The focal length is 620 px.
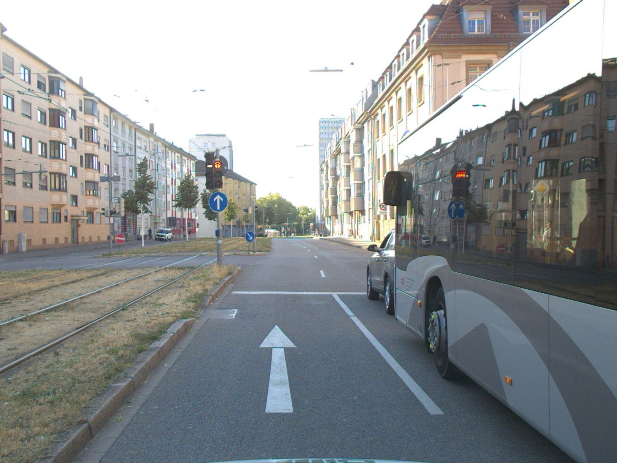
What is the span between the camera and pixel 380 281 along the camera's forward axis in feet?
42.7

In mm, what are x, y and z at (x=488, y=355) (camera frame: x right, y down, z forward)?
(1442, 947, 5032)

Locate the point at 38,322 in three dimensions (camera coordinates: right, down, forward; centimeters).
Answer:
(-462, 149, 1056)

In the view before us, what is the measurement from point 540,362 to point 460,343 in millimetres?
1852

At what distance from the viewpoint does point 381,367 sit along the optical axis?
716 centimetres

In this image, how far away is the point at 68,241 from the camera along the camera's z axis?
60.3 meters

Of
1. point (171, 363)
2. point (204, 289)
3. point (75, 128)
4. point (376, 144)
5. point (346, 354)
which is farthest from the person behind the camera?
point (75, 128)

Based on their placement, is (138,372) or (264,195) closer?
(138,372)

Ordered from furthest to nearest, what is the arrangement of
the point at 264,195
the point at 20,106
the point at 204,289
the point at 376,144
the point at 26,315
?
the point at 376,144 > the point at 20,106 > the point at 264,195 > the point at 204,289 > the point at 26,315

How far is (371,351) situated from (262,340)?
5.15 ft

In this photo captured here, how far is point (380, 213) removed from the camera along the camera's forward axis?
5132 centimetres

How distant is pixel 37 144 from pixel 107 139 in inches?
832

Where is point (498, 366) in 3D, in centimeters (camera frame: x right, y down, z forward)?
(153, 104, 507)

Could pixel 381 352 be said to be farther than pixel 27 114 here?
No

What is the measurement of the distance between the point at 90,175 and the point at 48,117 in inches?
434

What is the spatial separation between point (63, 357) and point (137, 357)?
3.72ft

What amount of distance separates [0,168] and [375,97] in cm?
3246

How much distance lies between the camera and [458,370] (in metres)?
6.32

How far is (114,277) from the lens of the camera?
2035 centimetres

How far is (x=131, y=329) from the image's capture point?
30.1ft

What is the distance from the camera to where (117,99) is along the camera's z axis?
1964cm

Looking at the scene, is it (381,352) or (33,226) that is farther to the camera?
(33,226)

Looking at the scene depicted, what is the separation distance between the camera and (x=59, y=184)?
56.5 m
